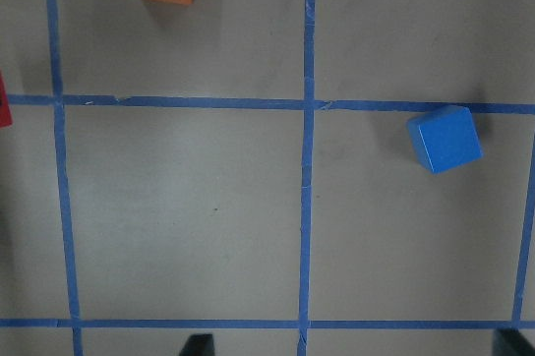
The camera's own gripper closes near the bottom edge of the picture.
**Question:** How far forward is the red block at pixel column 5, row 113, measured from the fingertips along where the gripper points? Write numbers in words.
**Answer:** ten inches

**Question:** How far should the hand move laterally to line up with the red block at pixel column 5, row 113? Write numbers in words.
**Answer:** left: eleven inches

